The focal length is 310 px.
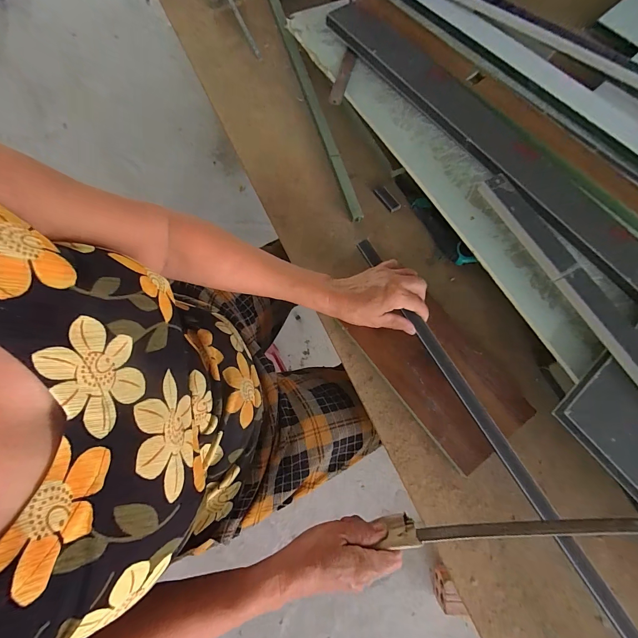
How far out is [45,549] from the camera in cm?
16.5

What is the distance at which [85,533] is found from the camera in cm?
18.5

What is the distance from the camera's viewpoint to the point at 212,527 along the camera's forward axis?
347mm

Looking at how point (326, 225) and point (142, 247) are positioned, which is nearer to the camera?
point (142, 247)

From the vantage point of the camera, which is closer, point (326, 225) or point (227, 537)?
point (227, 537)

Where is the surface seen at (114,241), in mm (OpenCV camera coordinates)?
(-187, -71, 285)

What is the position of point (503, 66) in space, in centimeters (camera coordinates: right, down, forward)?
(30.1, -41.2, 50.9)

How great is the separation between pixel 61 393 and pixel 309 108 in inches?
22.13

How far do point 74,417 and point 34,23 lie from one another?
1.905 m

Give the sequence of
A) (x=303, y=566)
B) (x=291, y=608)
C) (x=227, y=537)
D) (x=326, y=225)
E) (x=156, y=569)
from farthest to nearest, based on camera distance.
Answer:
(x=291, y=608)
(x=326, y=225)
(x=227, y=537)
(x=303, y=566)
(x=156, y=569)

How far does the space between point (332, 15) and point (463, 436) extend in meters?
0.656

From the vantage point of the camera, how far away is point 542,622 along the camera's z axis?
0.363 meters

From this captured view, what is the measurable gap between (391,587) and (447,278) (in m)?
0.849

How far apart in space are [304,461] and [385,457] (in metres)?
0.554

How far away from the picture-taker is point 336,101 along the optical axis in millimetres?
461

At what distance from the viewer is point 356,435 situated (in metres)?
0.447

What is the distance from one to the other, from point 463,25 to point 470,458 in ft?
2.219

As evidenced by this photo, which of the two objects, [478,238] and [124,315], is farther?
[478,238]

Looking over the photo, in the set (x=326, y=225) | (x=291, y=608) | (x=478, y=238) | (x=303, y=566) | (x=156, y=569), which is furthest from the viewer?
(x=291, y=608)

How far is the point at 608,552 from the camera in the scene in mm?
376

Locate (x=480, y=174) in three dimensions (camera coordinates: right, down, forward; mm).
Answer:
(233, -208, 449)

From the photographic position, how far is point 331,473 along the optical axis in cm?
44.3

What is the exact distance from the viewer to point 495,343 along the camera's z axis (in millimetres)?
438
